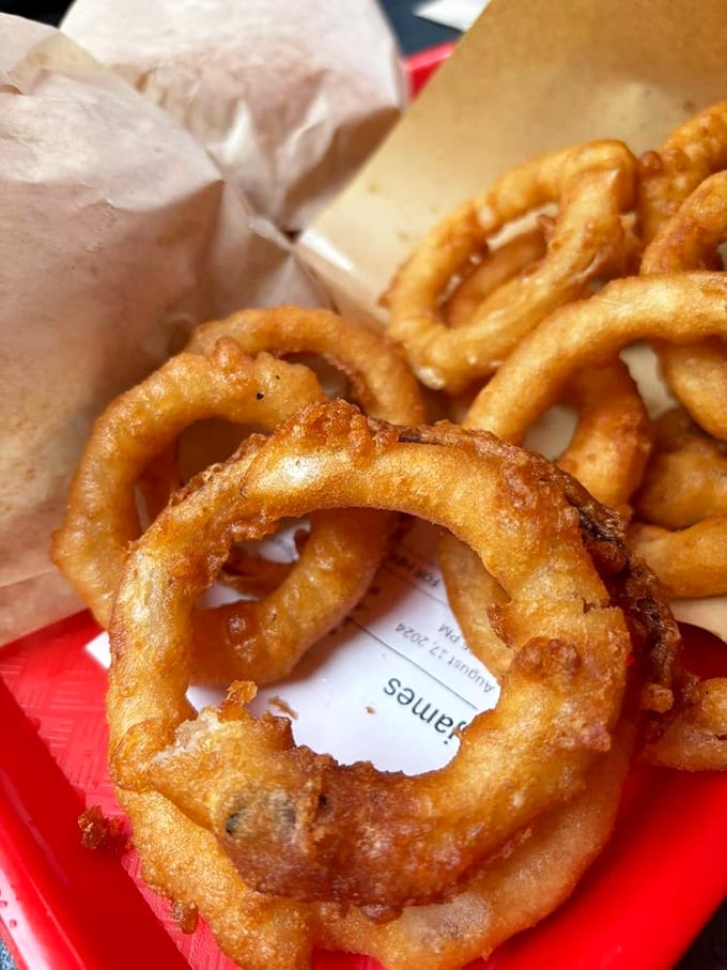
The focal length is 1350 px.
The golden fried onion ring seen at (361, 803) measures 88 millimetres across.
